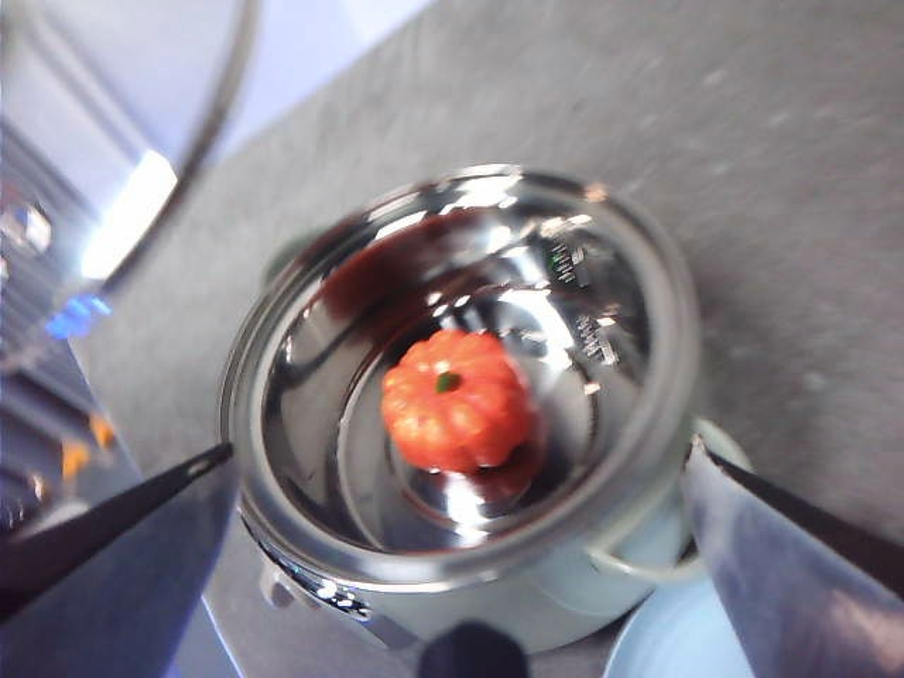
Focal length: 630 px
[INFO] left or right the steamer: Right
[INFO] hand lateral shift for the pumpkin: Left by 0.3 cm
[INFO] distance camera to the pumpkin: 32.1 cm
